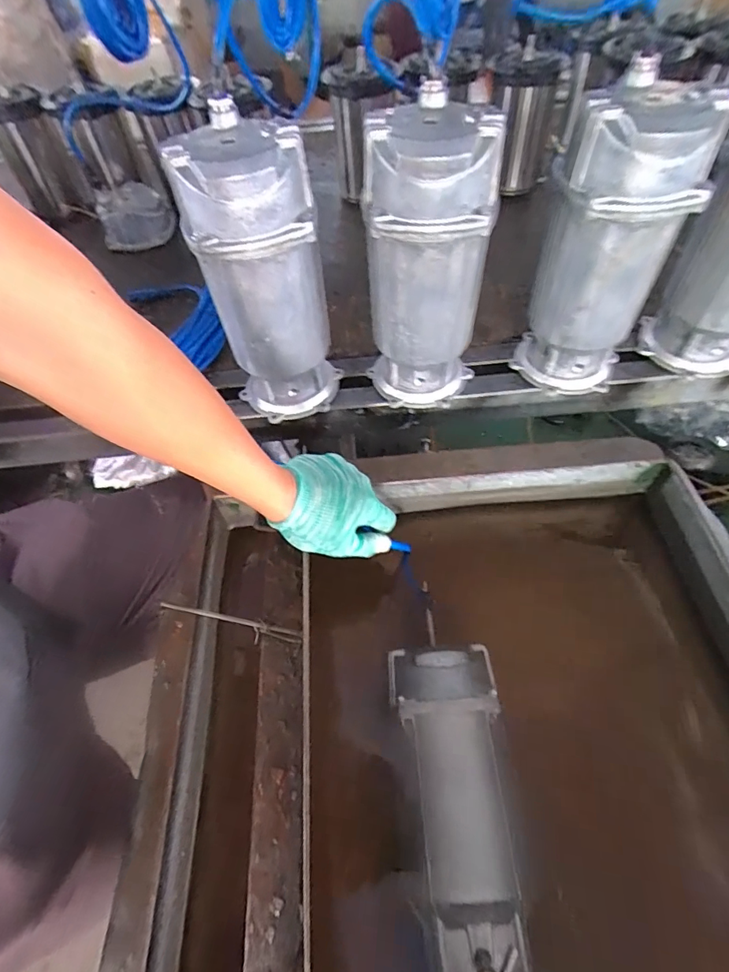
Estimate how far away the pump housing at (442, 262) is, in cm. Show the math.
Opposite edges: (436, 80), (425, 406)
Physical span ≈ 36.7 cm
Span in the image = √((436 - 425)² + (406 - 80)²) = 326 px
Focal length ≈ 460 px
Distance = focal length × physical span / span in the image = 460 × 36.7 / 326 = 51.8 cm
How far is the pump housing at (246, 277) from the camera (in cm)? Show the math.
Opposite edges: (217, 95), (311, 414)
Physical span ≈ 37.7 cm
Span in the image = √((311 - 217)² + (414 - 95)²) = 333 px
Distance = focal length × physical span / span in the image = 460 × 37.7 / 333 = 52.1 cm
